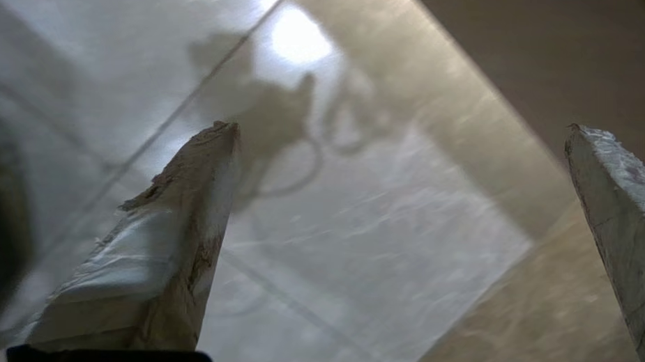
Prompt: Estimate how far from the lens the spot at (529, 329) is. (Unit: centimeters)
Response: The depth of the spot at (529, 329) is 62.9 cm.

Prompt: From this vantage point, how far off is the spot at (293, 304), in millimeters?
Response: From where the picture was taken, the spot at (293, 304) is about 692 mm away.

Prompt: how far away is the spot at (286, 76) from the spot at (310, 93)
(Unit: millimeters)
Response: Taking depth into account, the spot at (310, 93) and the spot at (286, 76) are 38 mm apart.

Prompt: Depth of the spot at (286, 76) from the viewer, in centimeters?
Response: The spot at (286, 76) sits 58.1 cm from the camera.

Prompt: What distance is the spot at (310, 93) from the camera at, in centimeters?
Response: Looking through the camera, the spot at (310, 93) is about 58.9 cm away.

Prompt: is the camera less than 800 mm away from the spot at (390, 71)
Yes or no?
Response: yes

